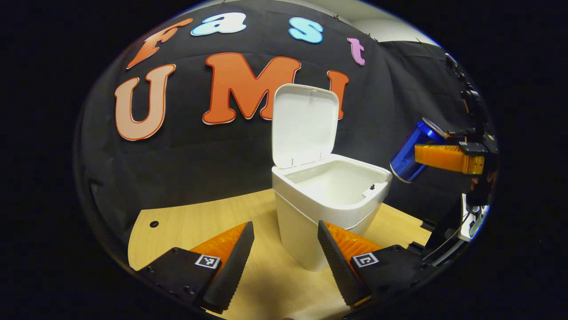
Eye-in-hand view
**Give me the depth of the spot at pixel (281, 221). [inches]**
Its depth is about 12.4 in.

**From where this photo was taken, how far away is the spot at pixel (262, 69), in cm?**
I'd say 41.1 cm.

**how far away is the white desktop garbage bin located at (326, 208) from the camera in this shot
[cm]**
The camera is 16.0 cm from the white desktop garbage bin located at (326, 208).

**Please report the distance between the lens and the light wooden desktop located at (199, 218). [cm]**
That's 46.1 cm.

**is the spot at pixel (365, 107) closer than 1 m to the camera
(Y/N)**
Y

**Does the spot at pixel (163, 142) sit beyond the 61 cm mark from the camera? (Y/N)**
N

